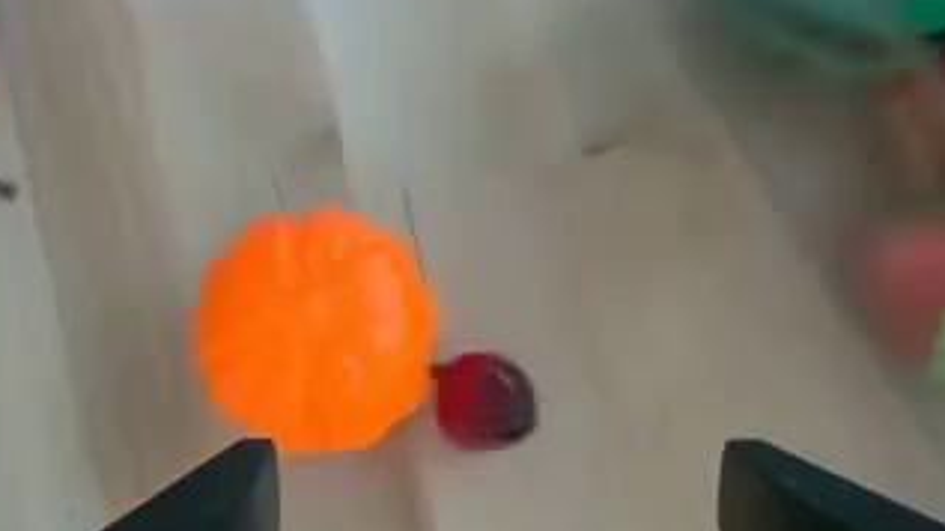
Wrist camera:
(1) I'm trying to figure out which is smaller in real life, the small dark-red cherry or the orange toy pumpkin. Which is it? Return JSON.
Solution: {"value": "small dark-red cherry"}
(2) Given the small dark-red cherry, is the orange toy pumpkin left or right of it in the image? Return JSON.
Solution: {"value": "left"}
